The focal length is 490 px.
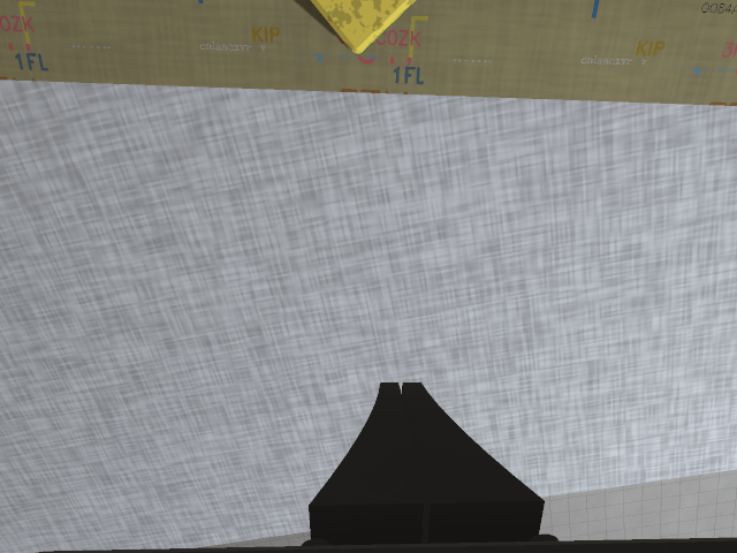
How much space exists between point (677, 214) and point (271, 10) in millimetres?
228

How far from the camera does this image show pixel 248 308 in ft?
0.93

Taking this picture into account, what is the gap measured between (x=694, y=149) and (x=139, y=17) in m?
0.27

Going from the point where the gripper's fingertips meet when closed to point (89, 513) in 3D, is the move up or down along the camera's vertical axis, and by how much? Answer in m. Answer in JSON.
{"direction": "down", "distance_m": 0.132}

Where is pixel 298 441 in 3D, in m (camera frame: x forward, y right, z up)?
(0.319, -0.045, -0.107)

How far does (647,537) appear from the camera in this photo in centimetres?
133.6

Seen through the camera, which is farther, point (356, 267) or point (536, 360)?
point (536, 360)

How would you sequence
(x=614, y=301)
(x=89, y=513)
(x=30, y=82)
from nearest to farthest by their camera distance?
(x=30, y=82) → (x=614, y=301) → (x=89, y=513)

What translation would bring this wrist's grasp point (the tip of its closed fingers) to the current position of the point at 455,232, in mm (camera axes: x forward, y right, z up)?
(134, 39, 58)

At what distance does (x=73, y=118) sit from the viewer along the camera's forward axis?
243 millimetres

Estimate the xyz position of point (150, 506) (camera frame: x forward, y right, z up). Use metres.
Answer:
(0.341, -0.152, -0.160)

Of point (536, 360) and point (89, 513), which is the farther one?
point (89, 513)

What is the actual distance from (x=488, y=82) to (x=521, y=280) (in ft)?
0.35

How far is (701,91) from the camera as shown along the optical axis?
0.768 ft

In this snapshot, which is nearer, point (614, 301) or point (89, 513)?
point (614, 301)

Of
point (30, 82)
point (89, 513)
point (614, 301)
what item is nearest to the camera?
point (30, 82)

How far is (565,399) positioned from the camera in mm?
305

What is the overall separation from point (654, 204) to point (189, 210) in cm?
24.5

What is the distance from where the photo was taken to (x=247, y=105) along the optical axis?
0.787 ft

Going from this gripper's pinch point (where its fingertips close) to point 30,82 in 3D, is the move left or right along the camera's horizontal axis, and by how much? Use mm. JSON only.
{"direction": "left", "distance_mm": 171}

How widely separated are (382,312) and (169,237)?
12.4 centimetres

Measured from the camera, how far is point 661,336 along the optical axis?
0.943ft

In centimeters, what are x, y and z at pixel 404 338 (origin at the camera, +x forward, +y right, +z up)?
(28.9, 2.1, -3.6)

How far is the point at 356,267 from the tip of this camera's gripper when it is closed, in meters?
0.15

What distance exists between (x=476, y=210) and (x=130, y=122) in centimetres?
18.0

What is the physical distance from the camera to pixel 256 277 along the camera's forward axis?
275mm

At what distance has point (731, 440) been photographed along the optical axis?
316 millimetres
